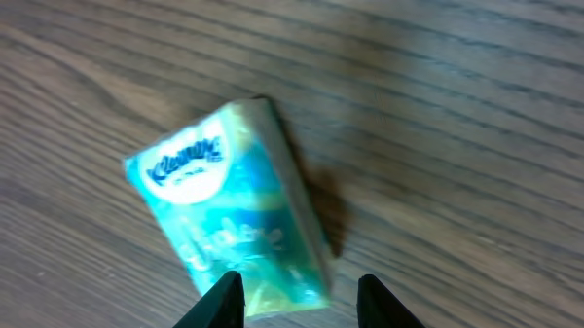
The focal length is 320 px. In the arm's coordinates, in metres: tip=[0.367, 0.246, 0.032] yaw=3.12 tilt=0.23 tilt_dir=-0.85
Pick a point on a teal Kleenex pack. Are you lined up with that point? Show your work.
Teal Kleenex pack: pixel (215, 178)
Spot straight below the gripper: (316, 259)
Error right in the picture ≈ -0.032 m
Error up in the picture ≈ 0.030 m
Picture right, in the arm's axes = (cos(yaw), sin(yaw)) = (cos(3.12), sin(3.12)) = (-1.000, 0.022)
Picture up, in the arm's axes = (-sin(yaw), cos(yaw)) = (-0.022, -1.000)
Move = error right × picture right + error up × picture up = -0.032 × (-1.000, 0.022) + 0.030 × (-0.022, -1.000) = (0.031, -0.031) m
Target = tip + move = (0.367, 0.246) + (0.031, -0.031) = (0.398, 0.215) m
Distance to move = √(0.031² + (-0.031)²) = 0.044 m
Lined up (within 0.02 m)? 0.044 ≥ 0.02, so no
